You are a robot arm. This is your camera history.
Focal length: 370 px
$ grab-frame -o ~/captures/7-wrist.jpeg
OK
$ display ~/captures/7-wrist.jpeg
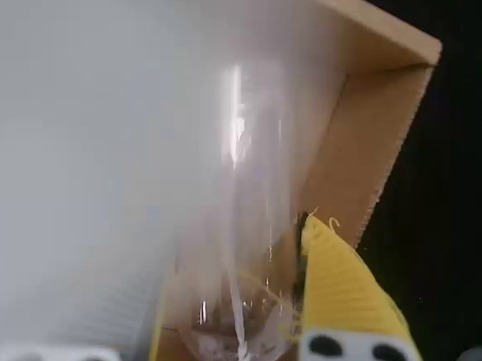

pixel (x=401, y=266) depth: 7.8 inches
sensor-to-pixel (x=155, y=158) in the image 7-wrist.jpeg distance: 6.3 inches
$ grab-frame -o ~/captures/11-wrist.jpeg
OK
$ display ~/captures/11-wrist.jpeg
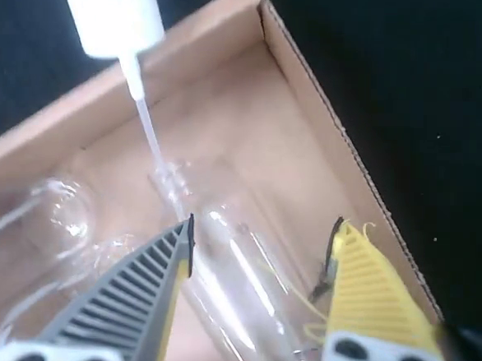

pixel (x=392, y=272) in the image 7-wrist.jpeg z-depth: 7.8 inches
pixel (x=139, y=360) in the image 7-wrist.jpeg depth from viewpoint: 3.0 inches
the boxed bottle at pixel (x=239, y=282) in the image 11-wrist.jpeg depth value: 7.3 inches
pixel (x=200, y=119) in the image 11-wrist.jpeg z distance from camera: 6.8 inches
